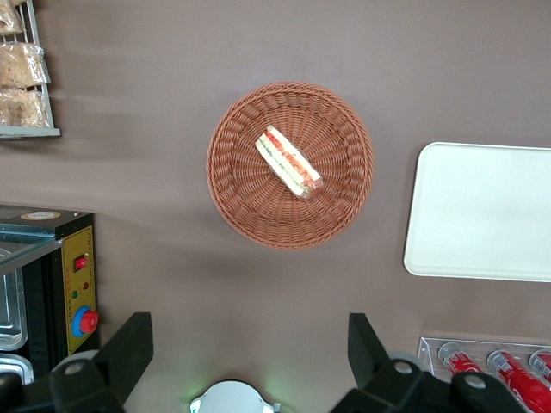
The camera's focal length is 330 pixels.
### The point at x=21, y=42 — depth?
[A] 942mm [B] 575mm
[B] 575mm

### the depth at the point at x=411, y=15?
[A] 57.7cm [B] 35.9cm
[A] 57.7cm

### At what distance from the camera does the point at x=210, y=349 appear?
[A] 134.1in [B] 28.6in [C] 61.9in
[B] 28.6in

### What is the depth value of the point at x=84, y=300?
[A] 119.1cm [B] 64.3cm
[B] 64.3cm

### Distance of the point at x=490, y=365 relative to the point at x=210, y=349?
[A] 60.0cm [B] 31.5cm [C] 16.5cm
[A] 60.0cm

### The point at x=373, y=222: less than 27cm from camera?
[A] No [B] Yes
[A] No

